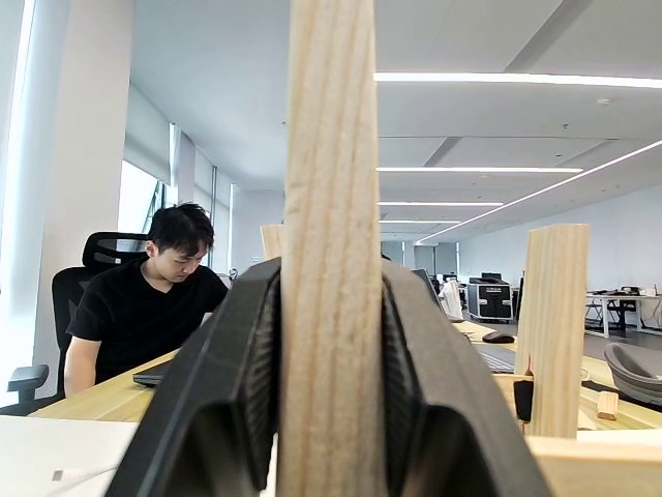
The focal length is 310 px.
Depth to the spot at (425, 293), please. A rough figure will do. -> 0.07 meters
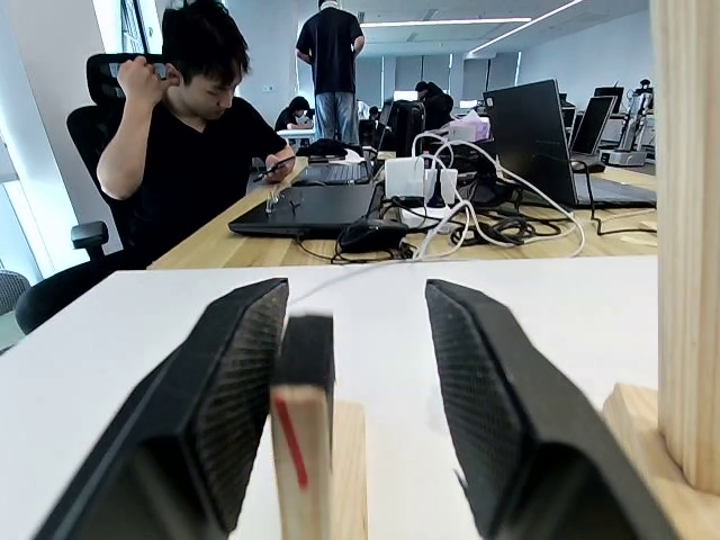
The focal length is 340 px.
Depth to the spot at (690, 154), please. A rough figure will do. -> 0.12 meters
